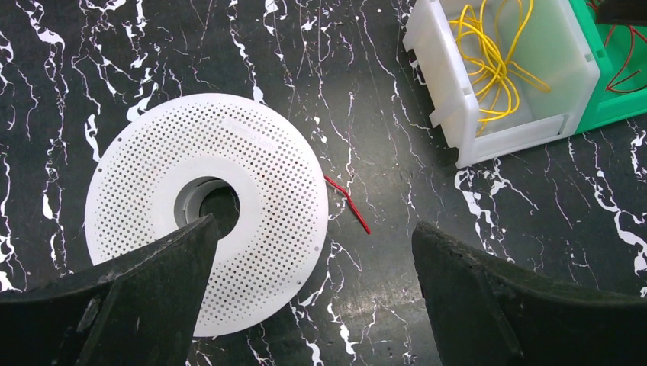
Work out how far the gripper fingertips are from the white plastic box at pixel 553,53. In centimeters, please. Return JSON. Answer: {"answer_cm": 30.4}
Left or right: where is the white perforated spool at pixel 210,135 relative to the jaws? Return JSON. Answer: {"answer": "left"}
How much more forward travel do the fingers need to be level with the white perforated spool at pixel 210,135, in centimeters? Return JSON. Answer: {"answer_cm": 12.8}
